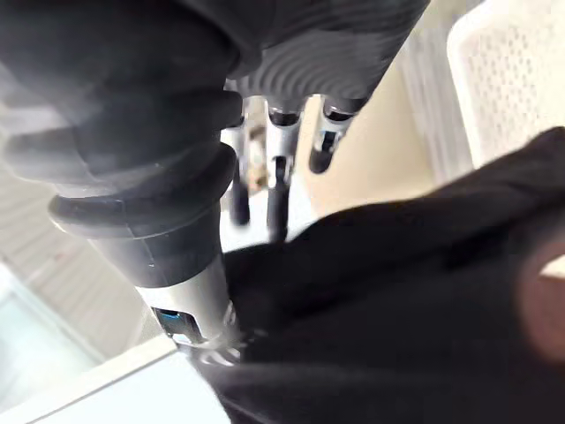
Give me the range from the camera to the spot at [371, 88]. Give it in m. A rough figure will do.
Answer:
It's roughly 0.09 metres from the lens.
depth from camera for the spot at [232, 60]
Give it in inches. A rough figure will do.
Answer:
I'd say 2 inches.
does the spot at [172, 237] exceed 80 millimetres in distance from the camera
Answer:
no
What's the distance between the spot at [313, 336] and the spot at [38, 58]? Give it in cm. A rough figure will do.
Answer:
Looks like 11 centimetres.
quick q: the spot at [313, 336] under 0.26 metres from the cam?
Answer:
yes
